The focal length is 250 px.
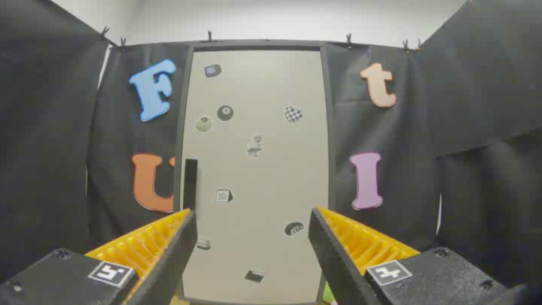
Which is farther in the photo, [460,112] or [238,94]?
[460,112]

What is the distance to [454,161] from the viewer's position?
86.8 centimetres

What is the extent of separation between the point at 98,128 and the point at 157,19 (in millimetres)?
1454

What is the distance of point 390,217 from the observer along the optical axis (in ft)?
4.228

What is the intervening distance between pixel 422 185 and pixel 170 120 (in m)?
1.436

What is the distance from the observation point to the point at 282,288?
564 millimetres

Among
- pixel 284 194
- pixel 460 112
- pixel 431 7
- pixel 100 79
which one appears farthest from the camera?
pixel 431 7

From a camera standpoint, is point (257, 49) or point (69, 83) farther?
point (69, 83)

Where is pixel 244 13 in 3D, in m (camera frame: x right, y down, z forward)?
(-0.205, -1.332, 1.758)

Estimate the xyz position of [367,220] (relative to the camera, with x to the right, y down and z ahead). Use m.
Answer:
(0.556, 0.459, 1.298)

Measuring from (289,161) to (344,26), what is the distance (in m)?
1.634

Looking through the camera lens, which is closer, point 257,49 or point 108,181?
point 257,49

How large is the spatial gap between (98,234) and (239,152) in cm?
120.8

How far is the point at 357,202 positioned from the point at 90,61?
1.867 m

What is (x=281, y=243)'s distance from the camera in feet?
1.869

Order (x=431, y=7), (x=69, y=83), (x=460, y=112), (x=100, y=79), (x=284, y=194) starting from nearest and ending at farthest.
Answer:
(x=284, y=194) → (x=460, y=112) → (x=69, y=83) → (x=100, y=79) → (x=431, y=7)

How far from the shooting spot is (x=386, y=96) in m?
1.324

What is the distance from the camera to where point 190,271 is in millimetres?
568

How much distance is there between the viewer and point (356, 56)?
1399mm

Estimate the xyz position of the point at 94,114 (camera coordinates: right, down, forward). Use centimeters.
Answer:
(-108.7, -23.6, 122.0)

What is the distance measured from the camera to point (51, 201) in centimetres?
88.1

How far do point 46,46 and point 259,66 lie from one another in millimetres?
1201

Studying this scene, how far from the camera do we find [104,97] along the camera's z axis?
4.109 feet
